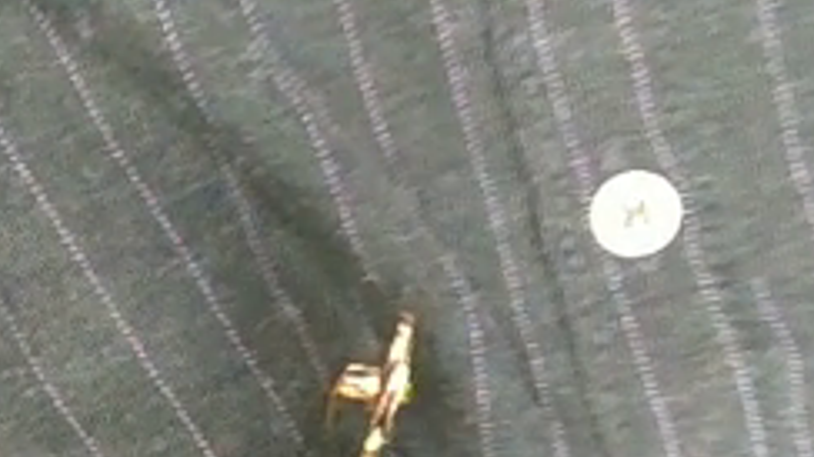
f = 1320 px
Query: Gust hitting the white button seen at 635,215 on its centre-facing side: would it move left or right in the photo?
Result: Right.
Query: If x were measured leftward from the right edge, which of the white button seen at 635,215 and the image centre would have the higher x, the object or the centre?
Result: The centre.
